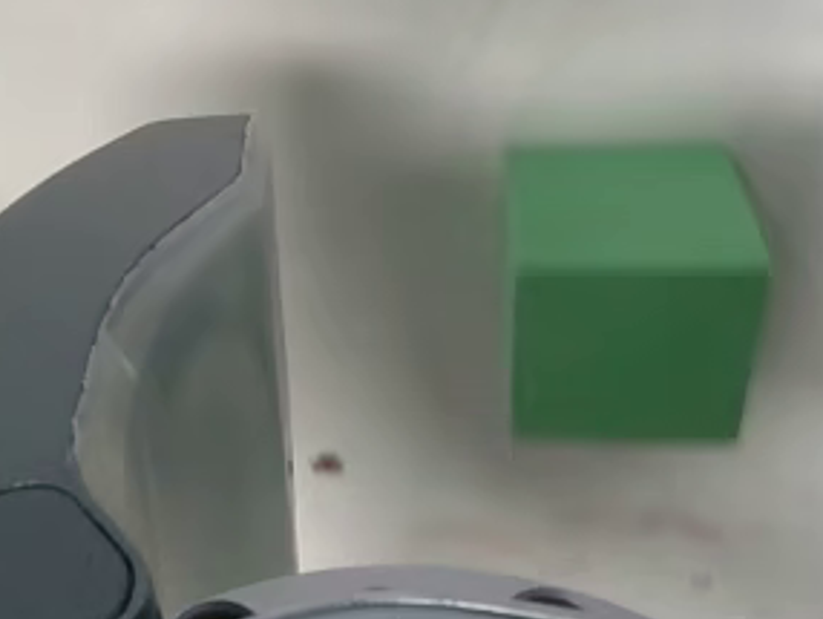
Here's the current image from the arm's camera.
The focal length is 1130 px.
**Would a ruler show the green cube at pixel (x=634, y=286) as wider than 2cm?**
Yes.

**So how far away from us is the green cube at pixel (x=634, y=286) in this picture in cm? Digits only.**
18.1

